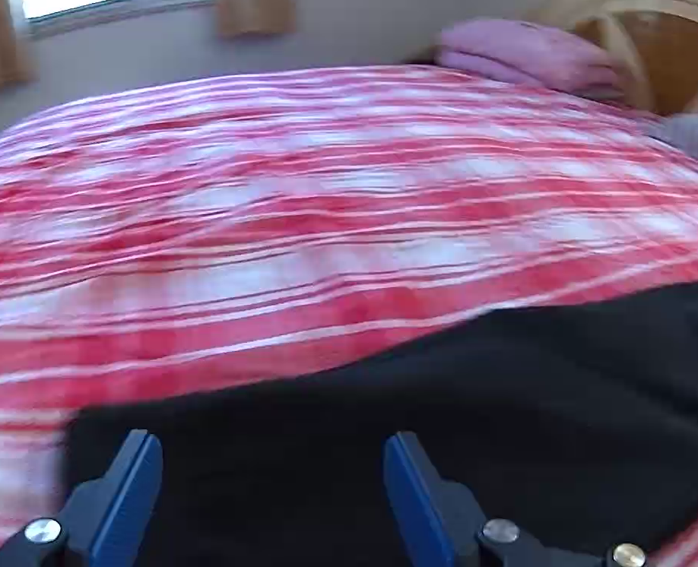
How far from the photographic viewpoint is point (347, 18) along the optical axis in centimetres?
206.0

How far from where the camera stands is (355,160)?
56.2 centimetres

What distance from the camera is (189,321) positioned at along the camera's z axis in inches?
11.21

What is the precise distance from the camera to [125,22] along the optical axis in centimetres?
175.5

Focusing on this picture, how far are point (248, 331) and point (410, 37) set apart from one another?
2351 mm

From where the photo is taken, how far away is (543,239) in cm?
40.5

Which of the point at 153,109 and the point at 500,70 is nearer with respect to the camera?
the point at 153,109

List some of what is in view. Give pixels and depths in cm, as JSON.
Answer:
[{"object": "pink folded blanket", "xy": [528, 57], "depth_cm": 120.9}, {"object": "bed", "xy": [284, 228], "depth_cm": 39.8}]

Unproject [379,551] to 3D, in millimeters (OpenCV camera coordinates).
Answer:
(16, 105, 163)

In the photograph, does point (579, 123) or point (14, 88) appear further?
point (14, 88)

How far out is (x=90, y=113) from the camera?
0.95 metres

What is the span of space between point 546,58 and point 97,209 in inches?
49.88

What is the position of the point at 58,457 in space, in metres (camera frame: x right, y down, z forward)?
(-0.137, 0.083, 0.180)

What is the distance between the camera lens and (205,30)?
1906 millimetres

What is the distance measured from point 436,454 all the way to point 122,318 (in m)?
0.21

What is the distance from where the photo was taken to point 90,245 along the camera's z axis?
368 mm

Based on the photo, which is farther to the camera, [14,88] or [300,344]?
[14,88]

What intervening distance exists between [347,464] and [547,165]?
1.807 feet
